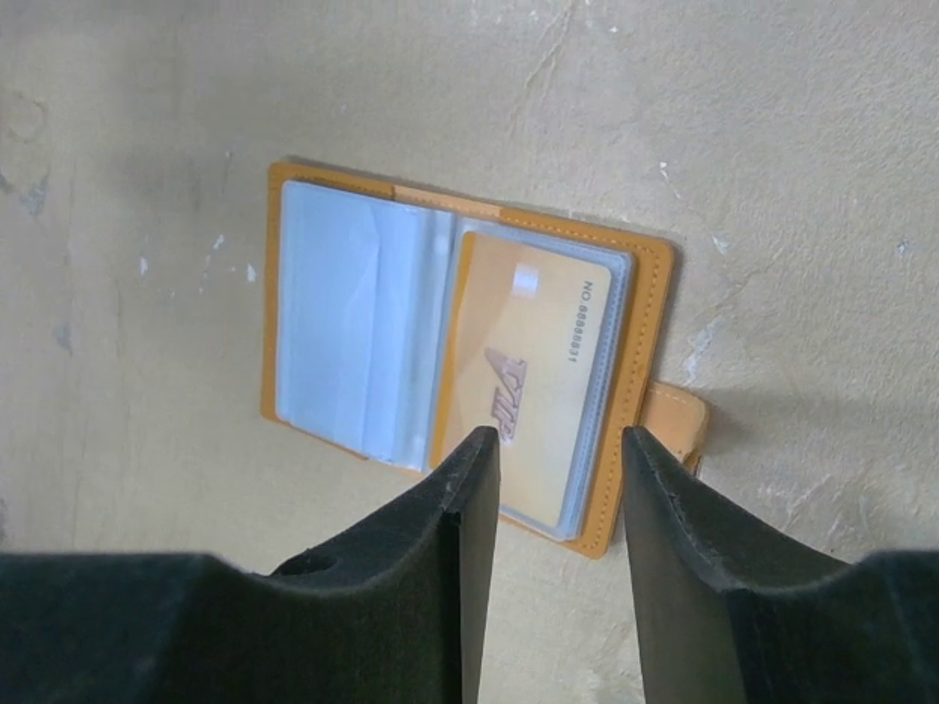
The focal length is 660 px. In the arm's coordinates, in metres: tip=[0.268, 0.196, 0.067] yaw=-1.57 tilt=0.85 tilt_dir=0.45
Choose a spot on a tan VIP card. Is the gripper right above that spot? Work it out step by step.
Tan VIP card: pixel (528, 301)
Spot straight below the gripper: (642, 396)
Offset right in the picture ≈ -0.037 m
Offset up in the picture ≈ 0.028 m
Picture right, in the arm's axes = (cos(yaw), sin(yaw)) = (cos(-1.57), sin(-1.57)) = (0.001, -1.000)
Picture up, in the arm's axes = (-sin(yaw), cos(yaw)) = (1.000, 0.001)
Move = offset right * picture right + offset up * picture up = -0.037 * (0.001, -1.000) + 0.028 * (1.000, 0.001) = (0.028, 0.037) m
New position = tip + move = (0.268, 0.196) + (0.028, 0.037) = (0.296, 0.233) m
Length of the move = sqrt(0.028^2 + 0.037^2) = 0.046 m
Lined up (within 0.02 m)? 0.046 >= 0.02, so no
